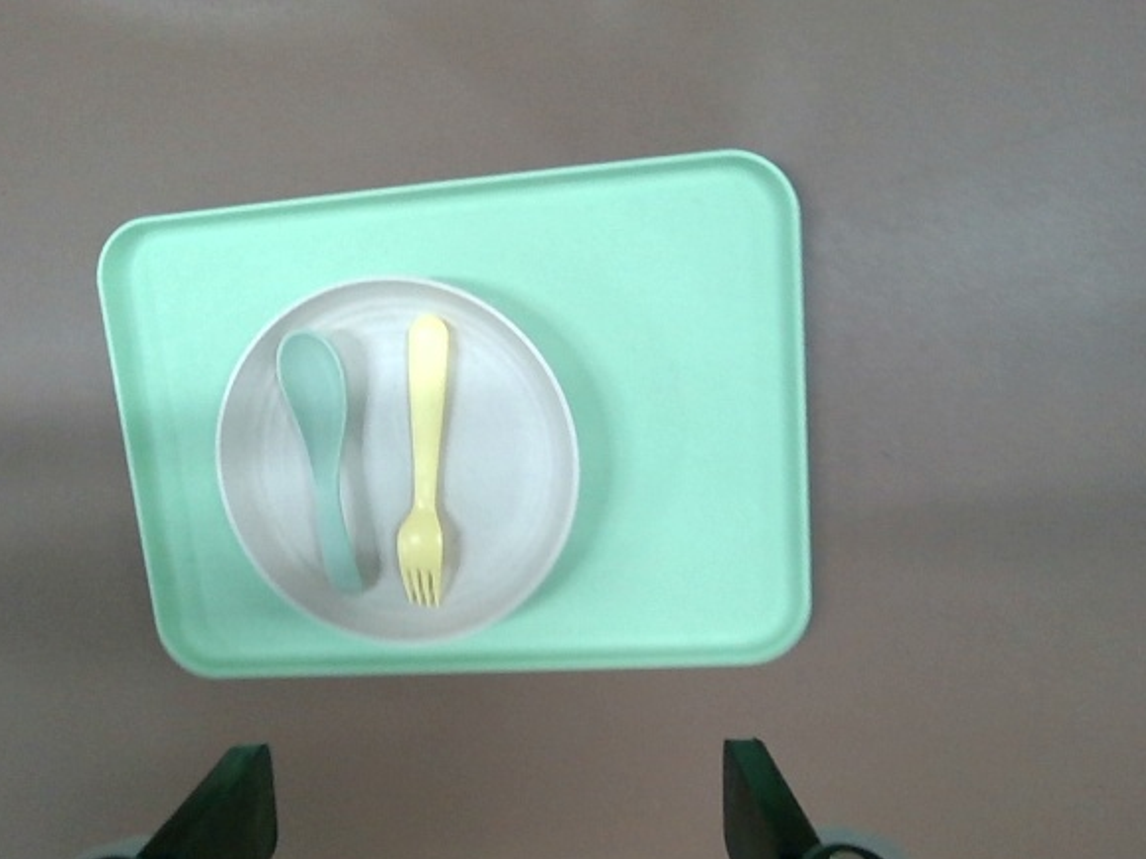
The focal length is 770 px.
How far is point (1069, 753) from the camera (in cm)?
41.3
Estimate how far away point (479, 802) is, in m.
0.461
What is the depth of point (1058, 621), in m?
0.402
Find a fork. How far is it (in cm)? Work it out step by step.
Pixel: (419, 540)
Opposite edges: (418, 605), (426, 315)
Apparent size = √((426 - 418)² + (605 - 315)²) = 290 px
Actual size ≈ 15.9 cm
Depth = focal length · actual size / apparent size = 770 · 15.9 / 290 = 42.2 cm
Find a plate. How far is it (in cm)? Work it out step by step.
Pixel: (508, 461)
Opposite edges: (218, 460), (577, 460)
Apparent size = 577 - 218 = 359 px
Actual size ≈ 19.4 cm
Depth = focal length · actual size / apparent size = 770 · 19.4 / 359 = 41.6 cm
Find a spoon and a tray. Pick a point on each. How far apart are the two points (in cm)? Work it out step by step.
Spoon: at (311, 372), depth ≈ 40.1 cm
Tray: at (649, 273), depth ≈ 39.5 cm
Offset in the image plane ≈ 18.4 cm
Depth offset = 40.1 - 39.5 = 0.6 cm
Distance = √(offset in the image plane² + depth offset²) = √(18.4² + 0.6²) = 18.4 cm
